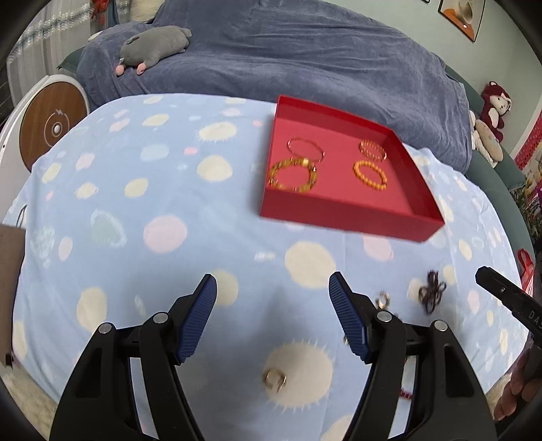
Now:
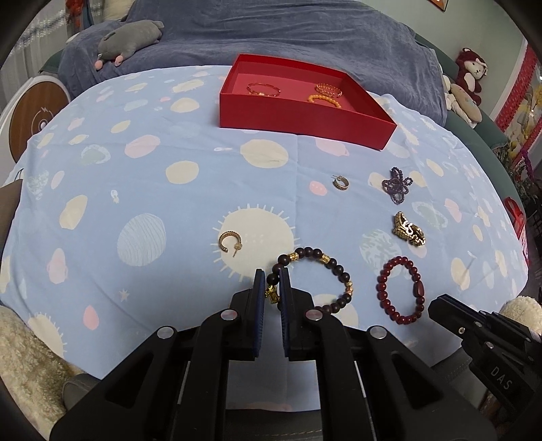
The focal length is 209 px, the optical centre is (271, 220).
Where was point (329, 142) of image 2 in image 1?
[375, 242]
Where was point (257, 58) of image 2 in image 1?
[299, 103]
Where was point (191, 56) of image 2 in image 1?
[218, 74]
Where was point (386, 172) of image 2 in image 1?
[424, 275]
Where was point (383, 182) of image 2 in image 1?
[420, 290]
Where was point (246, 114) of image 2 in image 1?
[293, 211]
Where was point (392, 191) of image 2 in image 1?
[426, 300]
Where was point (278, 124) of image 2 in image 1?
[327, 223]
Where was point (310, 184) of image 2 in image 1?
hidden
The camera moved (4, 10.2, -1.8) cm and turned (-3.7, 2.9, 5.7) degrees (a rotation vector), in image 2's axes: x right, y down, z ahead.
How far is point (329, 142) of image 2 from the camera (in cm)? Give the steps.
In image 1: (375, 242)
Lens distortion: too large to triangulate
Estimated depth ≈ 25.8 cm
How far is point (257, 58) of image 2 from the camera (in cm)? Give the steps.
In image 1: (299, 103)
Lens distortion: too large to triangulate
Estimated depth ≈ 34.0 cm
